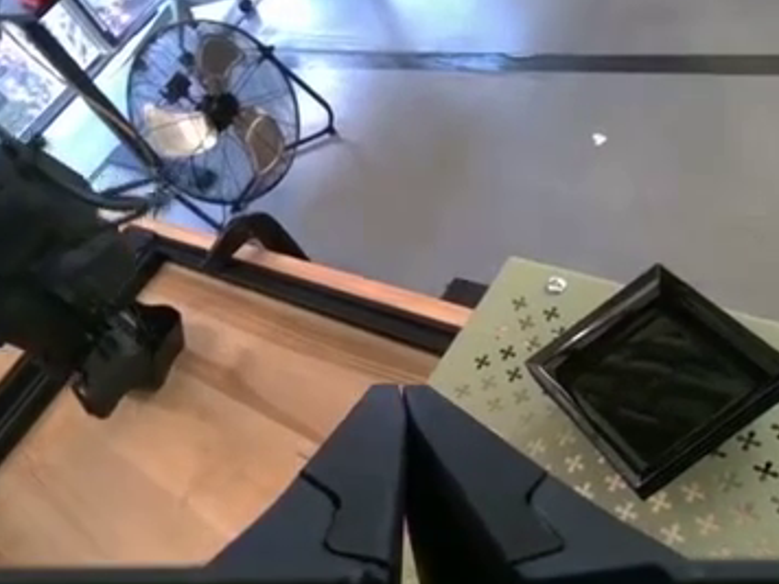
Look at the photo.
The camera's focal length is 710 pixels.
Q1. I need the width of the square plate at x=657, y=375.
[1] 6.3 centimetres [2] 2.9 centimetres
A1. 1

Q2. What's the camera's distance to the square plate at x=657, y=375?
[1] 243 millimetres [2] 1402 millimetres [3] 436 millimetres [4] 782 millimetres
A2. 1

